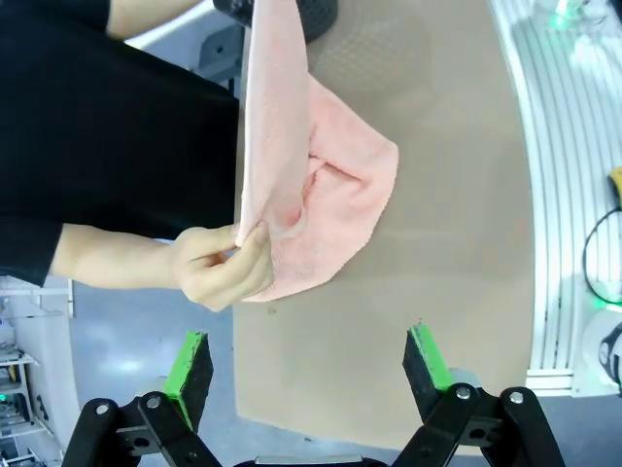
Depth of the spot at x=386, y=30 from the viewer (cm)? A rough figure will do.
64
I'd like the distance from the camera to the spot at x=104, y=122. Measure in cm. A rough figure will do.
51
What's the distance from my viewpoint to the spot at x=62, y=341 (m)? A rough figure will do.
2.76
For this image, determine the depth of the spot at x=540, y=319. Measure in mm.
602
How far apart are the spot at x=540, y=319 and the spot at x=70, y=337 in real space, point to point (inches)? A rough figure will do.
140
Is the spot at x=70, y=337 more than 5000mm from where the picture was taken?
no
